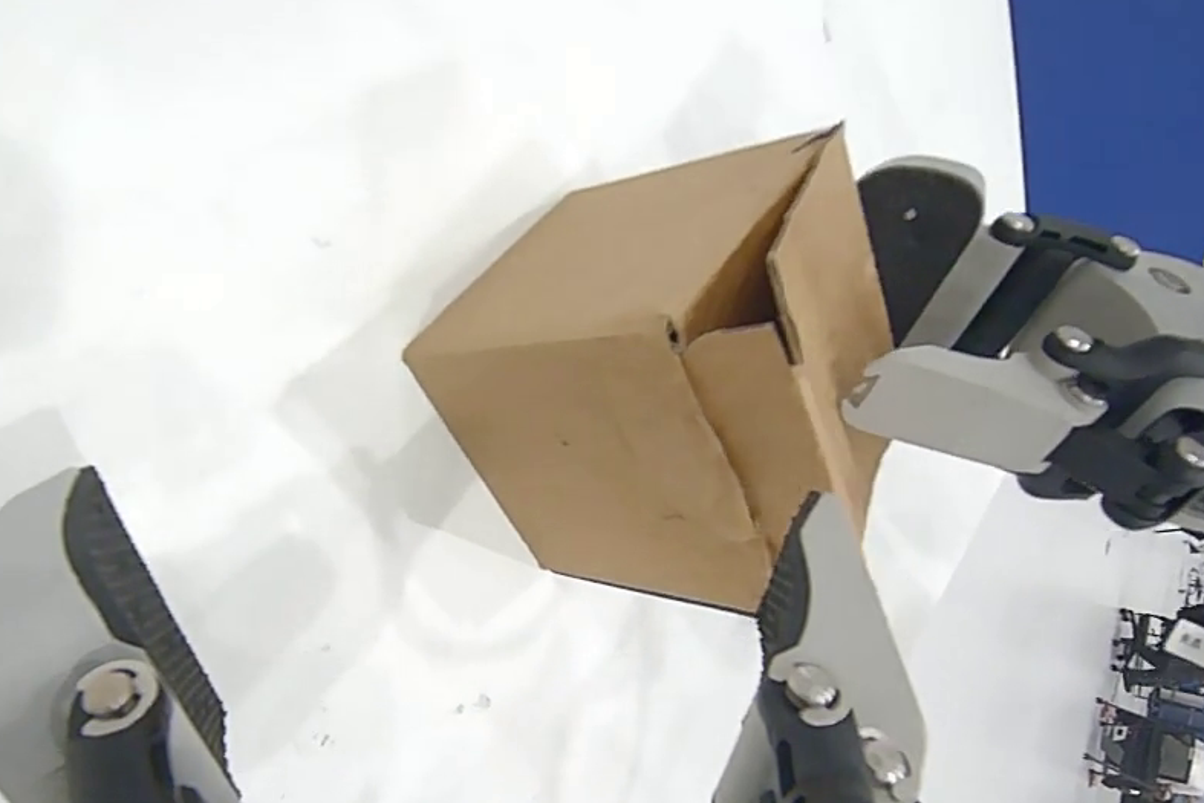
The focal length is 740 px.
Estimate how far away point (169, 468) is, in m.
0.146
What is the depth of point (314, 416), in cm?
16.8
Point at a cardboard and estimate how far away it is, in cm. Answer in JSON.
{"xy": [646, 378], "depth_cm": 14.4}
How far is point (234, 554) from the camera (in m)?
0.158
